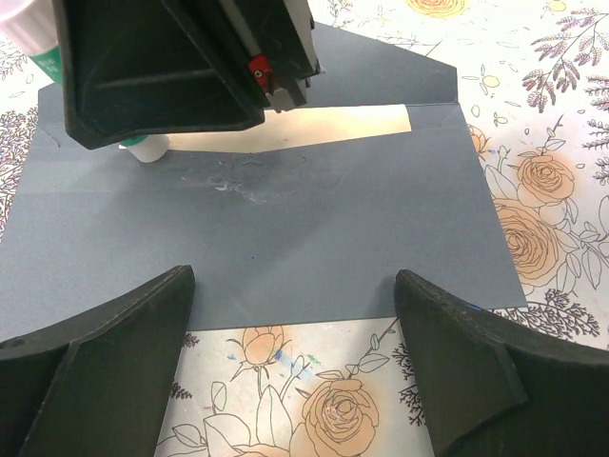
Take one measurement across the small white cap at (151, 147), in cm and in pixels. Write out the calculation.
True span ≈ 1.7 cm
Endpoints: (136, 156), (168, 139)
Span in pixels = √((168 − 136)² + (156 − 139)²) = 36 px
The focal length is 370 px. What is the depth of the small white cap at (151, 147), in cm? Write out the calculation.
Depth = focal length × true span ÷ span in pixels = 370 × 1.7 ÷ 36 = 17.5 cm
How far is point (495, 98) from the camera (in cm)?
20.0
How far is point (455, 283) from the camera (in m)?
0.154
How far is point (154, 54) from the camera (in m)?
0.111
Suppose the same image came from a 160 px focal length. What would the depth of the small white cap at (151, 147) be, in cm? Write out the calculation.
Depth = focal length × true span ÷ span in pixels = 160 × 1.7 ÷ 36 = 7.6 cm
